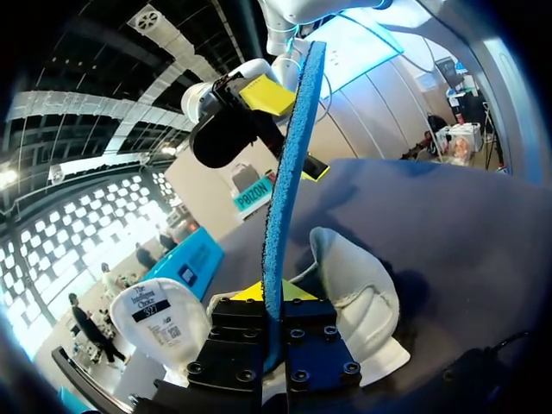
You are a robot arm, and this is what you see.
[request] Point <354, 333> closer than 0.17 feet to the lens?
[reply] no
[request] how much deeper in the frame is point <370, 92> than point <256, 235>
Give it in feet.
[reply] 3.3 feet
[request] What distance is point <166, 304> from the camera at? Give it in feet.
[reply] 0.4 feet
